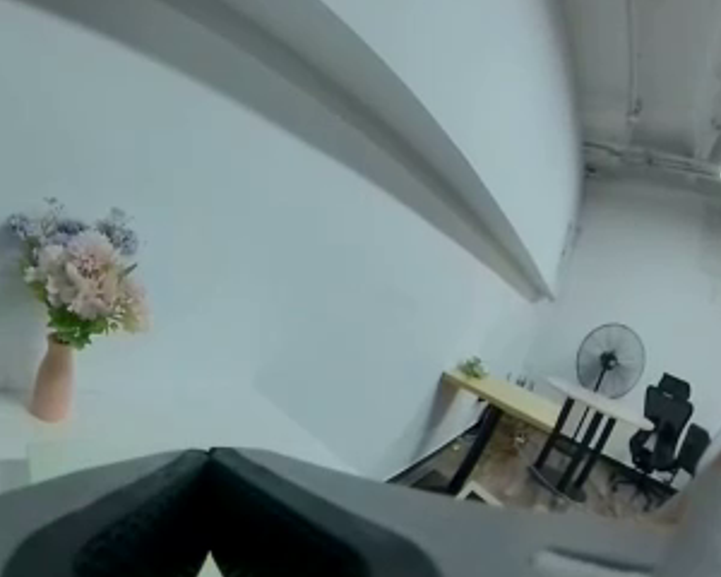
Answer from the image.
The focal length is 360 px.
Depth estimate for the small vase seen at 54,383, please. 37 centimeters or so.
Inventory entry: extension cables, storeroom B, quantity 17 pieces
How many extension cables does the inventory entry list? 17 pieces
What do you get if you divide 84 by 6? Dividing 84 by 6 gives 14.
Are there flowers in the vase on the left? Yes, the vase holds a bouquet of flowers.
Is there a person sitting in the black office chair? No, nobody is sitting in it.
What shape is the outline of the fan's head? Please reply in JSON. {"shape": "round"}
